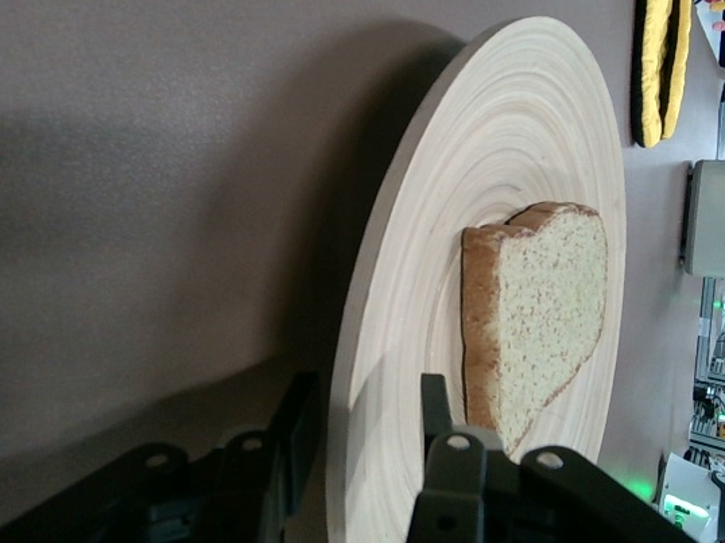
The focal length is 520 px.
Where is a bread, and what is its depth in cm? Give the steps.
Location: (534, 283)
Opposite edges: (534, 205), (534, 415)
Apparent size = 415 - 205 = 210 px
Actual size ≈ 11.6 cm
Depth = focal length · actual size / apparent size = 520 · 11.6 / 210 = 28.7 cm
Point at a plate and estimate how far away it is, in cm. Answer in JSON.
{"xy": [512, 131], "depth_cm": 25.5}
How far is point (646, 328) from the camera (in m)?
0.800
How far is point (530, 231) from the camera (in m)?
0.260
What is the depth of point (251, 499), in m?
0.091
